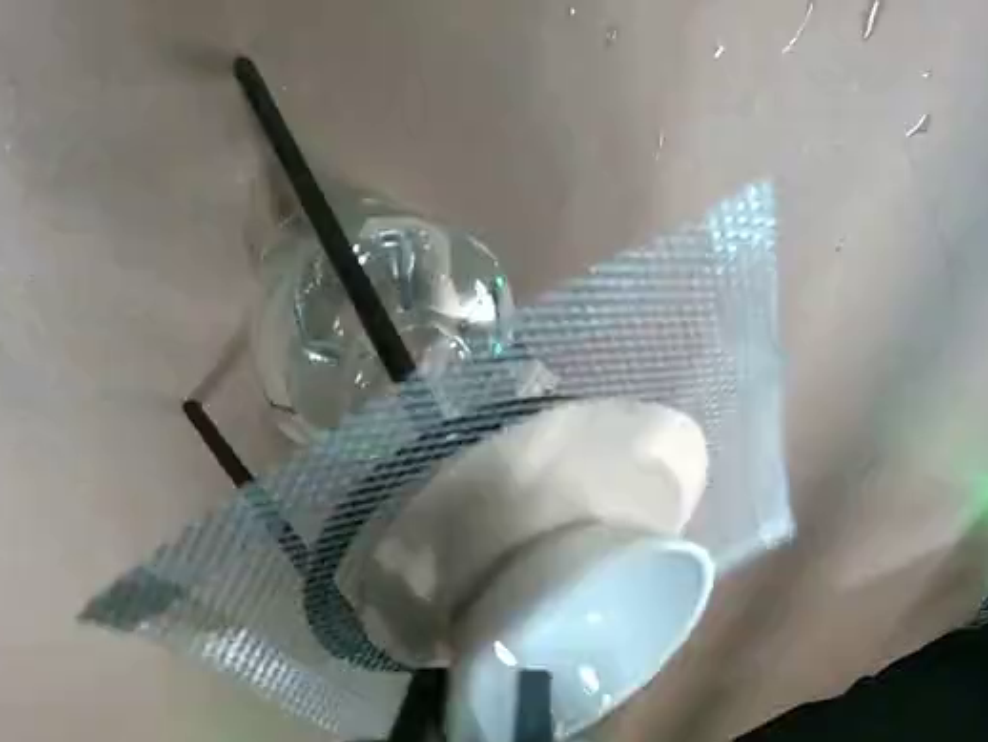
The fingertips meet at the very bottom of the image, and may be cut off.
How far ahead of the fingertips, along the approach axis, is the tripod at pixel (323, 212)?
Close to 1.8 cm.

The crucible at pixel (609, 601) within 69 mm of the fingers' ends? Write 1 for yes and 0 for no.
1

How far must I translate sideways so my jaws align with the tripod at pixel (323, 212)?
Close to 3.6 cm left.

